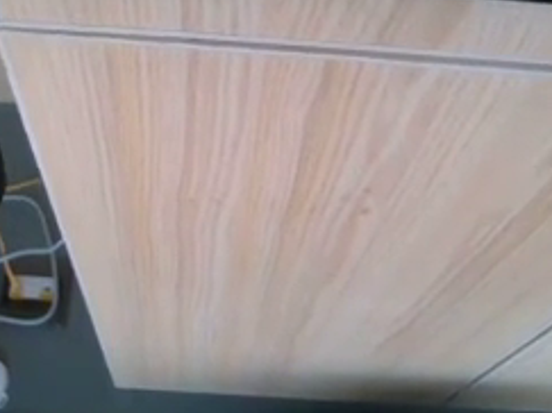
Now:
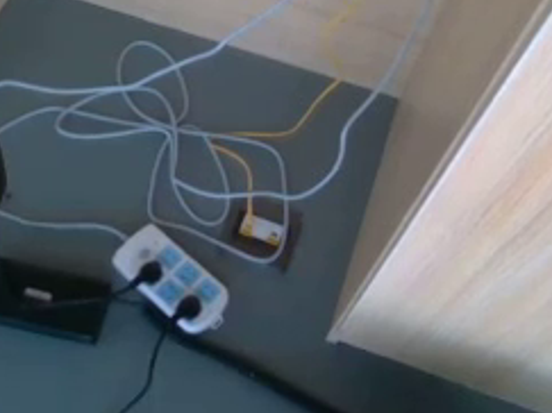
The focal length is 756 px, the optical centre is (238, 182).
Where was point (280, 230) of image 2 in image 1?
[51, 283]
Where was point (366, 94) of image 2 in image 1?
hidden
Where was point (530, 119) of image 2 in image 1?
[91, 182]
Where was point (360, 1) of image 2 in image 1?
hidden
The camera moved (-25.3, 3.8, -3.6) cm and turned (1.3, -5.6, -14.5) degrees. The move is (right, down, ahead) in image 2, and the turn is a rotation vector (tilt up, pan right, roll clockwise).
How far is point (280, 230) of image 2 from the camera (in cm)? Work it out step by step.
Same point in image 1: (51, 283)
Lens distortion: small
Corrected for the turn = (51, 283) rotated by (-1.3, 5.6, 14.5) degrees = (106, 258)
Disparity in x = 106 - 280 = -174 px
Pixels from centre = 106 - 238 = -132 px
Depth = (focal length * move right - pixels from centre * move ahead) / disparity = (756 * (-25.3) - (-132) * (-3.6)) / (-174) = (-19126.8 - 475.2) / (-174) = -19602 / (-174) = 112.7 cm
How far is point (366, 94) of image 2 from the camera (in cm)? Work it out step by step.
Same point in image 1: hidden, so can't triangulate
Depth by eye: about 122.6 cm
